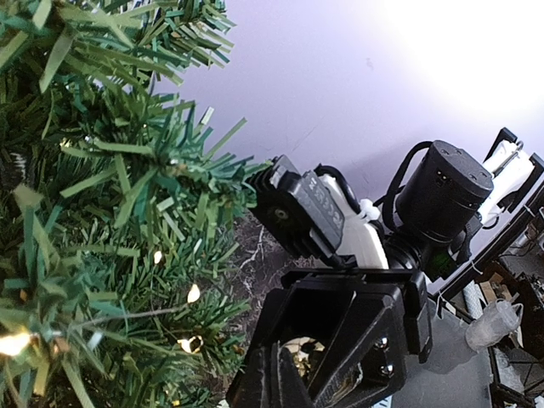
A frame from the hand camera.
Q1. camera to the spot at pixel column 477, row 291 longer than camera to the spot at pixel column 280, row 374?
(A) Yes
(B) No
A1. A

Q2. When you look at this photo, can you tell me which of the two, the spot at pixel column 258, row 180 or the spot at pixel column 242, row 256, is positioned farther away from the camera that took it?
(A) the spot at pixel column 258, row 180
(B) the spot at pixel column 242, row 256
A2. B

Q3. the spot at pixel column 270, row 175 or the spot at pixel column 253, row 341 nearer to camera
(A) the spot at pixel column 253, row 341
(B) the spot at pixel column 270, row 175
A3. B

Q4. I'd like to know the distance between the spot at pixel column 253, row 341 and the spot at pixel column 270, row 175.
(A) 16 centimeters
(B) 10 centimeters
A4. B

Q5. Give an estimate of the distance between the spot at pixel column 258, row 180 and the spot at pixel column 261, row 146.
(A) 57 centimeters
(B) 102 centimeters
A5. A

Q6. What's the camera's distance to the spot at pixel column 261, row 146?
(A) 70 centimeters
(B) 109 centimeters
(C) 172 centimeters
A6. A

